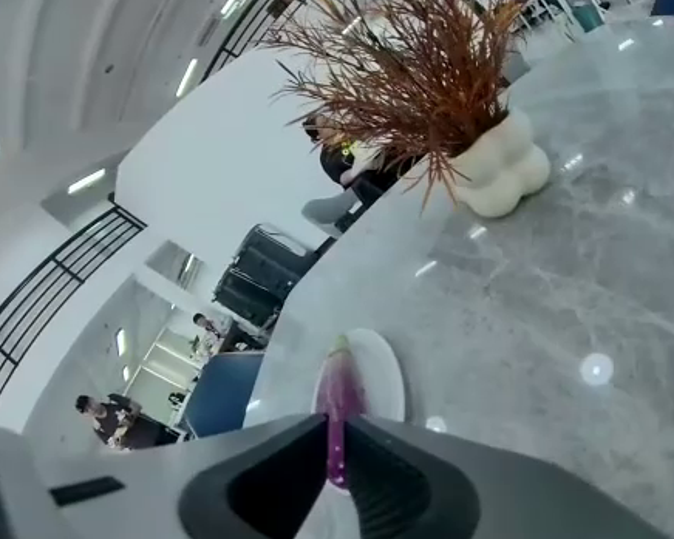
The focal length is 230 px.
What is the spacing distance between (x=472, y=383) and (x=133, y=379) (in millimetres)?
8055

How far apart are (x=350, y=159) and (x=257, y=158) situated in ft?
5.781

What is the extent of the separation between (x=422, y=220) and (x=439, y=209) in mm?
31

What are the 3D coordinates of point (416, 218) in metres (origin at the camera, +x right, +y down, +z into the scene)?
(0.127, -0.084, 0.367)

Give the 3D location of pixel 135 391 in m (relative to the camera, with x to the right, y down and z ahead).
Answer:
(-5.630, 3.158, 4.687)

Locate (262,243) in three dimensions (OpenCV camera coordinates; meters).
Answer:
(-1.005, -0.366, 3.089)

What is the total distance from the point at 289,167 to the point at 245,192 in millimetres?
767

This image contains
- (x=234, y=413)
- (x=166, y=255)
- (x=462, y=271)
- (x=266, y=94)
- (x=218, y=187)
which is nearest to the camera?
(x=462, y=271)

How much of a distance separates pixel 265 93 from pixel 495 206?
129.20 inches

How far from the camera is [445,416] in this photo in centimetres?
14.1

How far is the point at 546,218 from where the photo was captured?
0.170 metres

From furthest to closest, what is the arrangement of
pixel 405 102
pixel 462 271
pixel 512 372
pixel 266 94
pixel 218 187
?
pixel 218 187
pixel 266 94
pixel 462 271
pixel 405 102
pixel 512 372

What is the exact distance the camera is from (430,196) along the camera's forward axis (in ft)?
1.219

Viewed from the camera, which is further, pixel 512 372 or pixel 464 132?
pixel 464 132

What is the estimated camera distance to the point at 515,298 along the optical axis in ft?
0.511

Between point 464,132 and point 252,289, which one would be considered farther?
point 252,289

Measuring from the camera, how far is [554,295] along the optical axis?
13.1cm

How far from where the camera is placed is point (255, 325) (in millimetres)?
3738

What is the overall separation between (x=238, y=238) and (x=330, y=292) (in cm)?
362.5

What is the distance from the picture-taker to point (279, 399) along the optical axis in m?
0.365

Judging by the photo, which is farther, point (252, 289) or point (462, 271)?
point (252, 289)

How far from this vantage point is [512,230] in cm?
19.7

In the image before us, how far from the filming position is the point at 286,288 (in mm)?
3255
